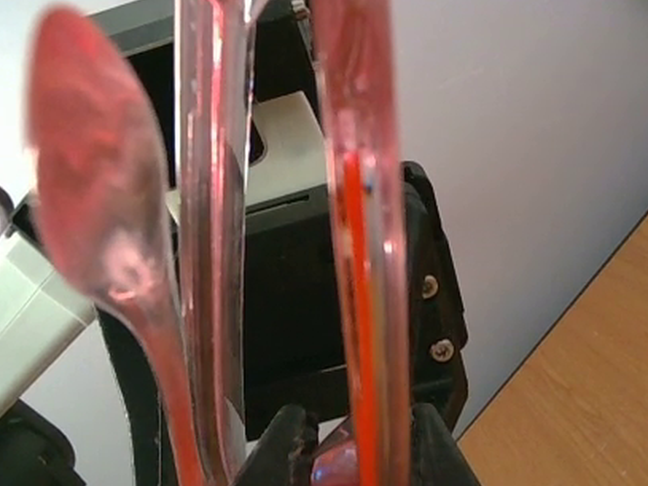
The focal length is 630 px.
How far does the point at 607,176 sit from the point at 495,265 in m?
0.166

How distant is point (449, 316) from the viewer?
0.176 metres

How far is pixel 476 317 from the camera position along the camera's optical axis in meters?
0.746

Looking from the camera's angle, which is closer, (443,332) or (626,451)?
(443,332)

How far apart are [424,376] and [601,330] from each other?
1.583ft

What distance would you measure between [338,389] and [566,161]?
1.975ft

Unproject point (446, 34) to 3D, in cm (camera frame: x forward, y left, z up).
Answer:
(67.1, -13.5, 22.9)

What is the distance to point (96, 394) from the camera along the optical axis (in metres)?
0.736

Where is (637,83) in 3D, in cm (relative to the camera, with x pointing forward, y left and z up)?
(68.7, -35.8, 18.1)

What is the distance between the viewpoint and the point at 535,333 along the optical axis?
0.750 metres

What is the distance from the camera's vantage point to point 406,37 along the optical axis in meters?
0.671

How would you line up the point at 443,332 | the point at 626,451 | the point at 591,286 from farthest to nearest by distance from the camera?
the point at 591,286 → the point at 626,451 → the point at 443,332

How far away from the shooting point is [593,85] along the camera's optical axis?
2.253 ft

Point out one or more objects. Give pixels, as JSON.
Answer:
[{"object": "sunglasses", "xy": [354, 155]}]

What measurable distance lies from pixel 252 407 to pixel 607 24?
2.156 ft

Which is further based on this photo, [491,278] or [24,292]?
[491,278]

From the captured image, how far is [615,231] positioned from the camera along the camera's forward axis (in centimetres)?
72.5

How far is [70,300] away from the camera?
290mm
